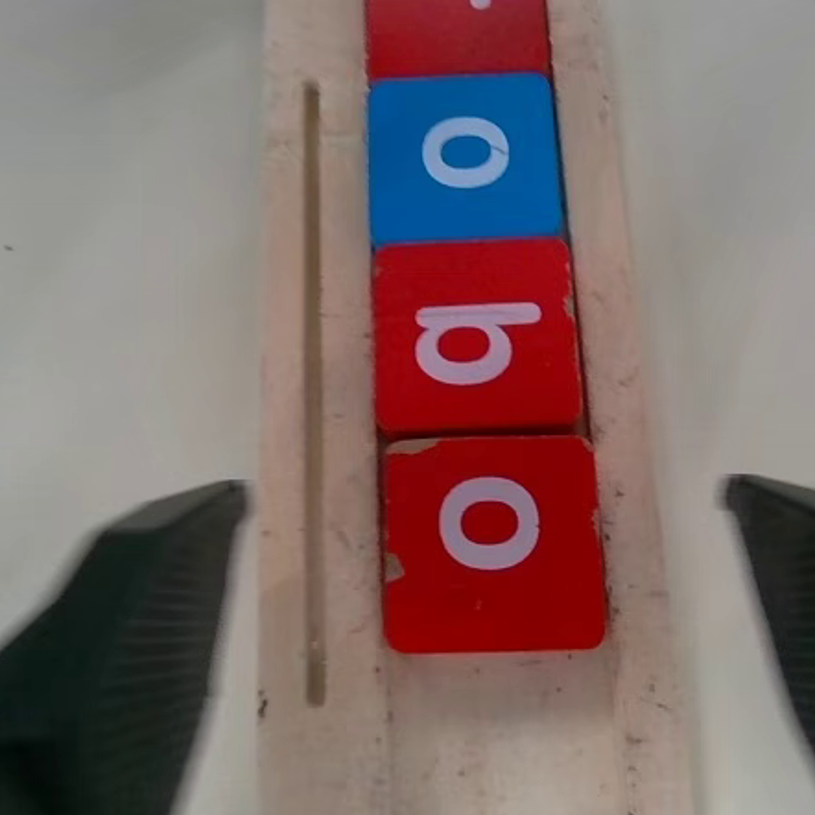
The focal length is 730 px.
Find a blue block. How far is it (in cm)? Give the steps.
Location: (461, 148)
Edges: (368, 164), (558, 152)
Span in pixels = √((558 − 368)² + (164 − 152)²) = 190 px
True span ≈ 3.0 cm
Distance from the camera = focal length × true span / span in pixels = 730 × 3.0 / 190 = 11.5 cm
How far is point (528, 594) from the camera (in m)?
0.097
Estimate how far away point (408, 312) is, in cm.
10.7
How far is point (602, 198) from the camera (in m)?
0.119
